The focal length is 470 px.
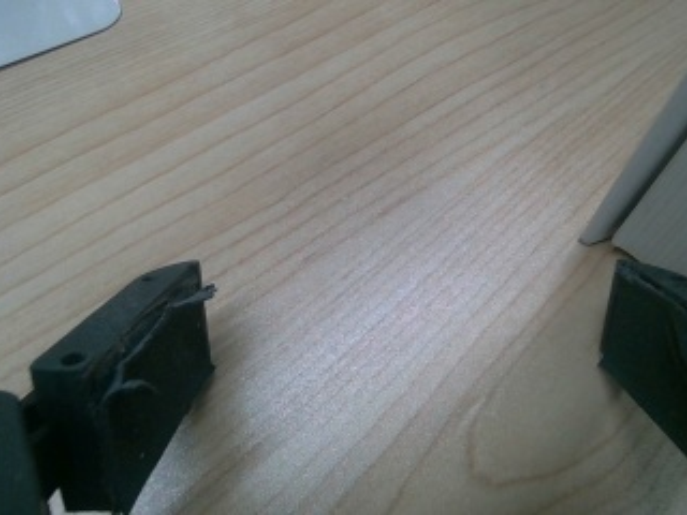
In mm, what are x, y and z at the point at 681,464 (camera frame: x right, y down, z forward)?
(68, 42, 91)

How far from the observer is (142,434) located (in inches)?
2.74

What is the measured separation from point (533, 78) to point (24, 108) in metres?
0.15

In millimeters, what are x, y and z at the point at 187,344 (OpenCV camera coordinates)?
(-27, 15, 81)

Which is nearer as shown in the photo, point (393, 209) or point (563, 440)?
point (563, 440)

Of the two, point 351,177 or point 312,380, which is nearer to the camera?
point 312,380

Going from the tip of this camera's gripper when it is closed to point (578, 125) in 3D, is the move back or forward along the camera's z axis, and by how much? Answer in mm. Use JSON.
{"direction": "forward", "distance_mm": 19}

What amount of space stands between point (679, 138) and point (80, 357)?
0.10 m

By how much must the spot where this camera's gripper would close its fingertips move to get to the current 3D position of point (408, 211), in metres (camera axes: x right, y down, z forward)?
(0.004, -0.019, 0.007)

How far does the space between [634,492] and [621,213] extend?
2.17 inches

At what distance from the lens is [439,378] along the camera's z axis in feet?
0.33

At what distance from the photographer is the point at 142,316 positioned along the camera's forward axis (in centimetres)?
7.2

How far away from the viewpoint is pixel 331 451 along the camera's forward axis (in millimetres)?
95

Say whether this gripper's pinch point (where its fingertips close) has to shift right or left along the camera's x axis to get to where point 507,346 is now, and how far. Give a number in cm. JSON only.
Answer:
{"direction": "right", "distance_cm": 2.4}

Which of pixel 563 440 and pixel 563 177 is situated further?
pixel 563 177

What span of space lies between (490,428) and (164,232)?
9.0 cm

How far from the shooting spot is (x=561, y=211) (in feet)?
0.39

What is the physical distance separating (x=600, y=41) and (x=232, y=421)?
0.16 meters

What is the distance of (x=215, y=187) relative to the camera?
0.12m

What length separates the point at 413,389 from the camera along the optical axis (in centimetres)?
10.0

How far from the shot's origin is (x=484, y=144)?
0.424ft

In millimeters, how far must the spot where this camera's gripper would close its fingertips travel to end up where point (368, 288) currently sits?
7

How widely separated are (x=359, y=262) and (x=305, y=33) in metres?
0.09

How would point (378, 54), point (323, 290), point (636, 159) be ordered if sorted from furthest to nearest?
1. point (378, 54)
2. point (323, 290)
3. point (636, 159)

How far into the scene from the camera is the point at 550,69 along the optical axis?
142 mm

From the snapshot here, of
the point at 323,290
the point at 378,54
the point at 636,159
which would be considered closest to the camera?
the point at 636,159

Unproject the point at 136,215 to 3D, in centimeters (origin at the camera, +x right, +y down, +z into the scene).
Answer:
(-5.3, -1.1, 12.2)
